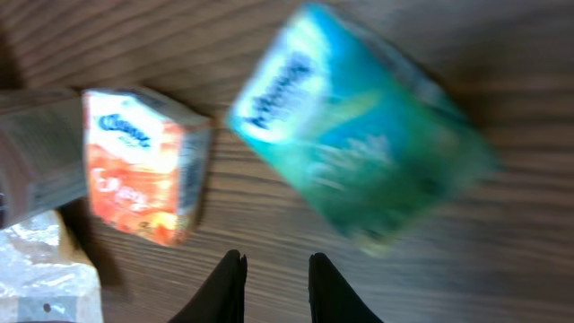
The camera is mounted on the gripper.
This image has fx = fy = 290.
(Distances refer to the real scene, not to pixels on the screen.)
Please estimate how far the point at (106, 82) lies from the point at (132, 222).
81 mm

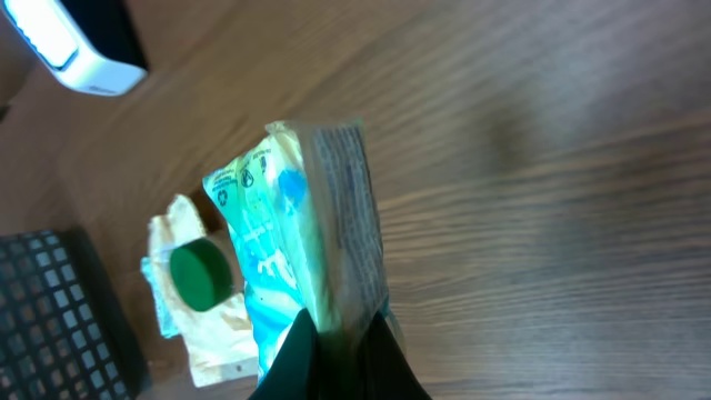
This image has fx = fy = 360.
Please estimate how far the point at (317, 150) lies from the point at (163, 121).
422 mm

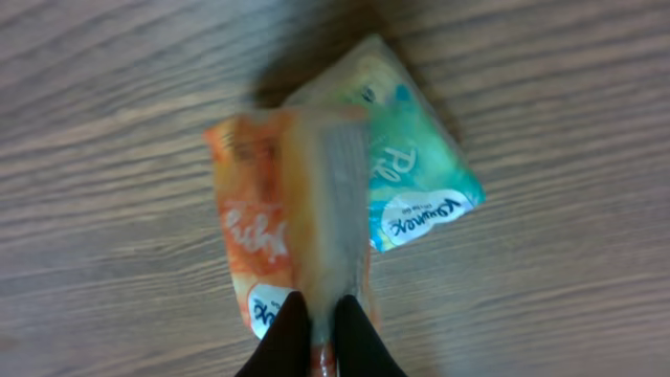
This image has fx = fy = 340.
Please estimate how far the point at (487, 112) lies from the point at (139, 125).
145 mm

